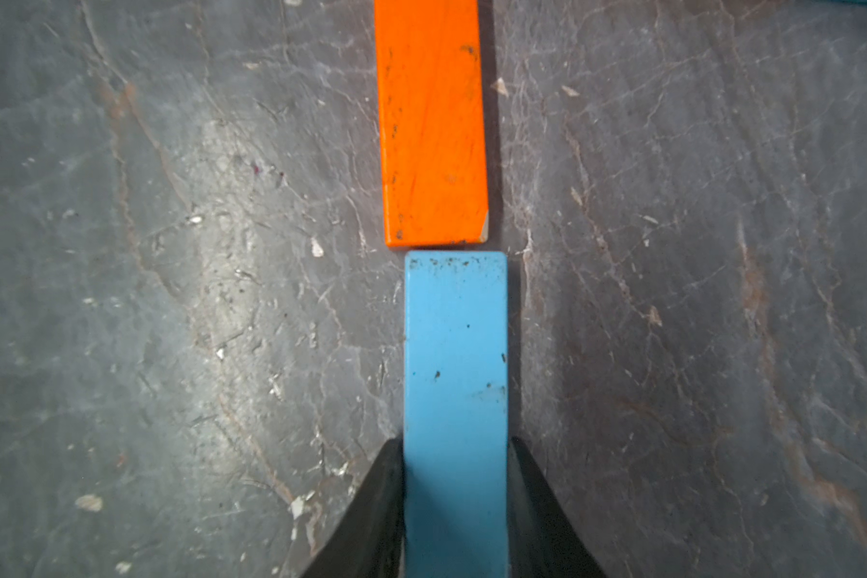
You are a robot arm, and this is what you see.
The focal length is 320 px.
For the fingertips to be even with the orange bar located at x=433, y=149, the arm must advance 3.2 cm.
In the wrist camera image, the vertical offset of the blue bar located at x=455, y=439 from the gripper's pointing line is 1.3 cm up.
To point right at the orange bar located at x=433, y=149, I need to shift 0.7 cm left and 7.8 cm up.
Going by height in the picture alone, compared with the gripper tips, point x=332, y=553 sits lower.
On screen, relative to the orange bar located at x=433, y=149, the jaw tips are lower.
